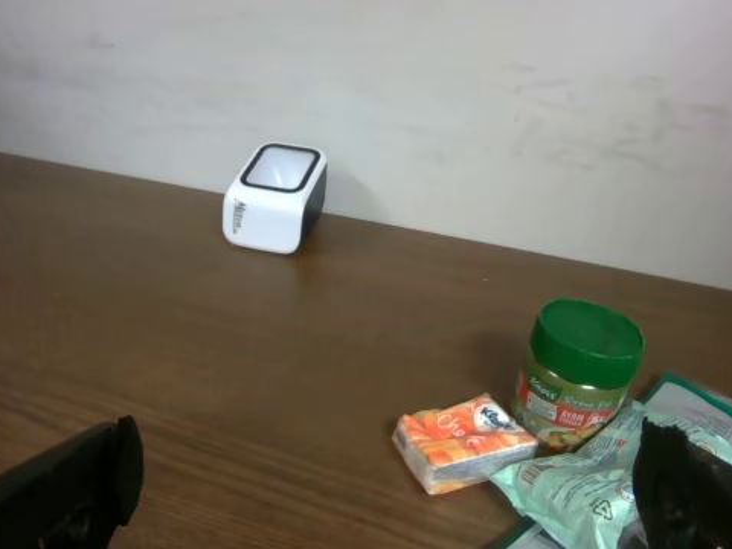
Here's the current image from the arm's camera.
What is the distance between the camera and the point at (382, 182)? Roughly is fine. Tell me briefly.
Approximately 62 centimeters.

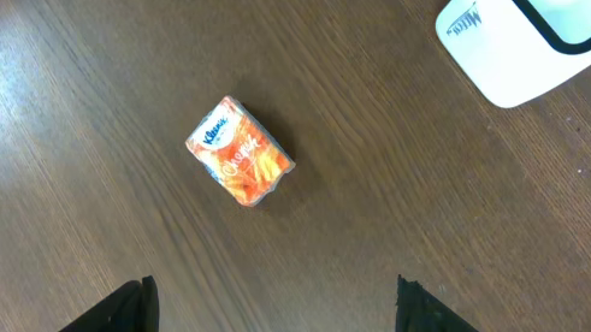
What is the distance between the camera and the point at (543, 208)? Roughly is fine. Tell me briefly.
Approximately 31 centimeters.

